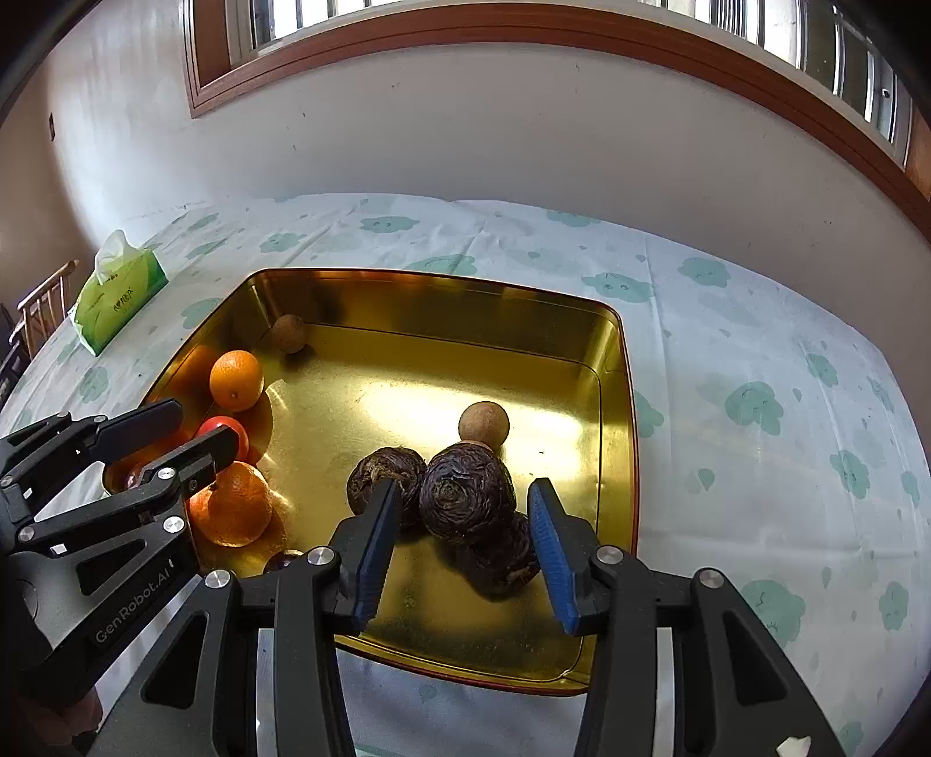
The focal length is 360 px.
> distance from camera to the small brown fruit near <486, 424>, in inches?
6.5
> In the real world, how wide is the dark wrinkled passion fruit near <466, 490>, in inches?
1.4
